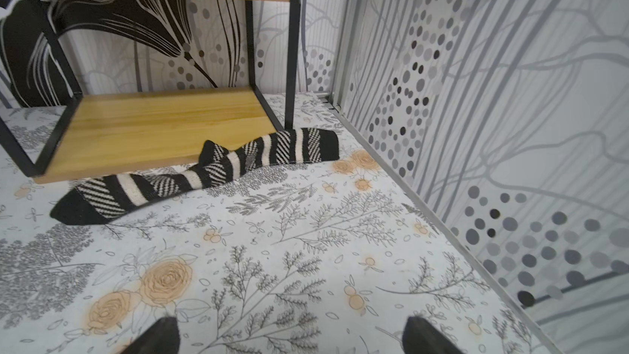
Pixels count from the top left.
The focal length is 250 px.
Lateral offset direction of the striped sock relative to the TCP: left or right? Answer: left
Along the direction of approach, how far does the striped sock lie ahead of the tips in centimetres? Leave out the unit. Answer: 18.3
